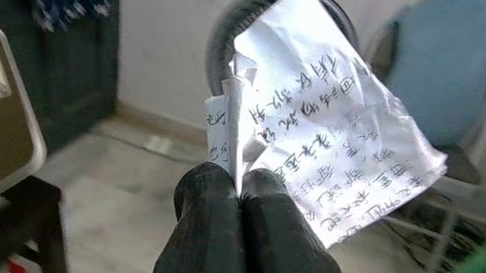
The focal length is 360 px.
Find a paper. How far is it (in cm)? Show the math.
Position in the image: (311, 117)
Edge pixels: (235, 43), (377, 219)
Size in the image = sqrt((377 - 235)^2 + (219 - 43)^2) = 226 px
Real size: about 7.7 cm
Distance from the camera = focal length * real size / size in the image = 360 * 7.7 / 226 = 12.3 cm
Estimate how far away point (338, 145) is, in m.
0.12
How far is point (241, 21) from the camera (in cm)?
62.4
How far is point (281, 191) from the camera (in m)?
0.09
